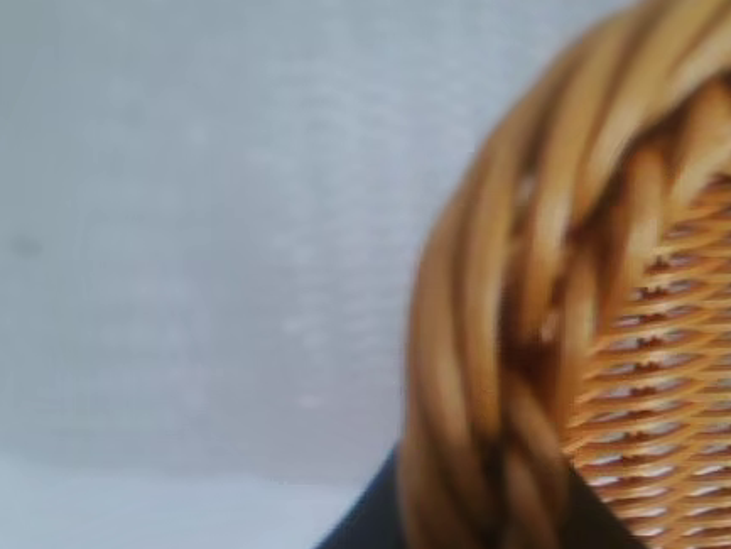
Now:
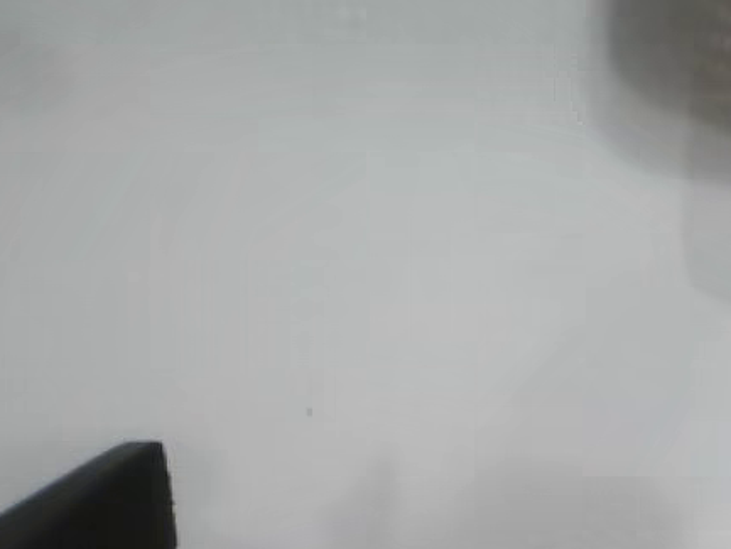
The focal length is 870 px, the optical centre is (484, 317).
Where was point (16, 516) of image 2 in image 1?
on the gripper
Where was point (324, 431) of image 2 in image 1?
out of view
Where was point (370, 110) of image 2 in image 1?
out of view
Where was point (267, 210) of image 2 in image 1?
out of view
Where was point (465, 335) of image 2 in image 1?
out of view
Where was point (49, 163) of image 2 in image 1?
out of view
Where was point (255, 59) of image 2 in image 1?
out of view
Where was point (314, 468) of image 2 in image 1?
out of view
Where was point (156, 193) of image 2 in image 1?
out of view
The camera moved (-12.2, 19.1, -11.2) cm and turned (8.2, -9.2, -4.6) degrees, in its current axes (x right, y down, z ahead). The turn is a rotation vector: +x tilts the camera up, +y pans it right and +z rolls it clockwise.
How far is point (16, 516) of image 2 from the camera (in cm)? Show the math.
Match in image 1: it moves with the camera, so can't triangulate
Estimated depth ≈ 9.5 cm
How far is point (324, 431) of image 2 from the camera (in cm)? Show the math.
Match in image 1: out of view, so can't triangulate
Estimated depth ≈ 35.2 cm
